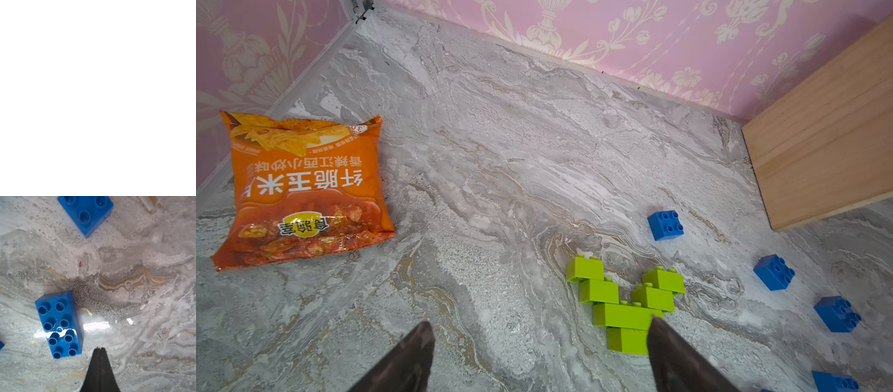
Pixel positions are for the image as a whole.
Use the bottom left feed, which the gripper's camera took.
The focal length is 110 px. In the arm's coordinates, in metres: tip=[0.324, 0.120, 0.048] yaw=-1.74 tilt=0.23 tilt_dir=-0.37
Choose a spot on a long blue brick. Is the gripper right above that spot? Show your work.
Long blue brick: pixel (59, 324)
Where the gripper would land: (97, 328)
Gap right in the picture ≈ -0.037 m
Gap up in the picture ≈ 0.017 m
Picture right, in the arm's axes = (cos(yaw), sin(yaw)) = (cos(-1.74), sin(-1.74)) = (-0.168, -0.986)
Picture up, in the arm's axes = (-sin(yaw), cos(yaw)) = (0.986, -0.168)
Move = gap right × picture right + gap up × picture up = -0.037 × (-0.168, -0.986) + 0.017 × (0.986, -0.168) = (0.023, 0.034) m
New position = tip + move = (0.324, 0.120) + (0.023, 0.034) = (0.347, 0.154) m
Distance to move = √(0.023² + 0.034²) = 0.041 m
Lined up (within 0.02 m)? 0.041 ≥ 0.02, so no
